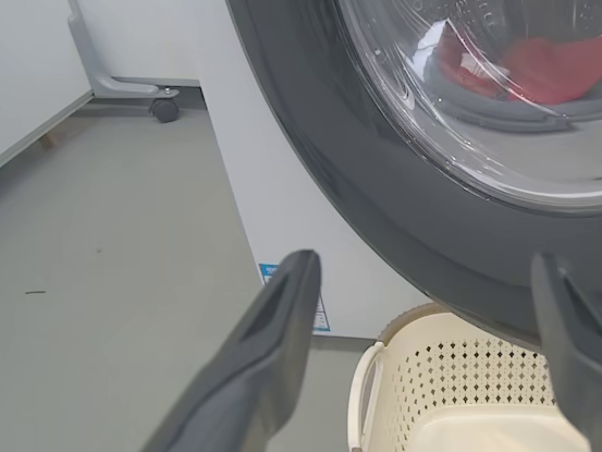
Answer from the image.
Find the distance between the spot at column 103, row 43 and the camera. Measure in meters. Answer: 1.180 m.
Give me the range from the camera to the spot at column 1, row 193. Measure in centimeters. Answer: The depth is 104.8 cm.
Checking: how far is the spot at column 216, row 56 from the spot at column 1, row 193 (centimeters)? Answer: Just about 75.3 cm.
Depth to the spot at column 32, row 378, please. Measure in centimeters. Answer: 68.7 cm.
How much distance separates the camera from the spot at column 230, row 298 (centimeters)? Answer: The camera is 71.8 cm from the spot at column 230, row 298.
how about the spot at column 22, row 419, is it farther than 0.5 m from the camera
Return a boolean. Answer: true
